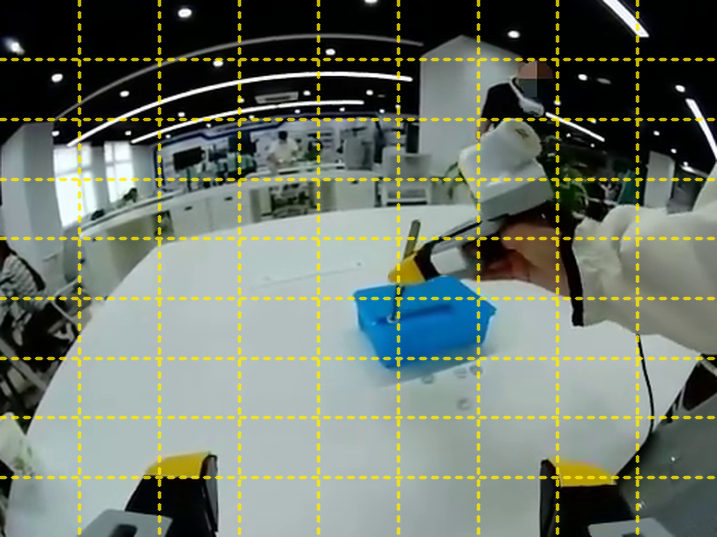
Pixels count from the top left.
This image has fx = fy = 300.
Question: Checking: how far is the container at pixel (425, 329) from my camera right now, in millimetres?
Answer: 335

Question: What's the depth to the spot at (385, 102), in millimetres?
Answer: 5125

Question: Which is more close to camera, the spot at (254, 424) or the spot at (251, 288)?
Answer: spot at (254, 424)

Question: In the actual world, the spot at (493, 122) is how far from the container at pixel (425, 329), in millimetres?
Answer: 1566

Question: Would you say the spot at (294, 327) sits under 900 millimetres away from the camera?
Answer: Yes

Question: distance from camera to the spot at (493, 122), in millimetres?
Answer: 1414

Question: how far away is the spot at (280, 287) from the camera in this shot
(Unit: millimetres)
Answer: 565

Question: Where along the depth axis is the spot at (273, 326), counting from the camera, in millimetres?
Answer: 441

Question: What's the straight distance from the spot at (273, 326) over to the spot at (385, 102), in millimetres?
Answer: 5795

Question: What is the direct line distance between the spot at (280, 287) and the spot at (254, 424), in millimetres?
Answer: 325

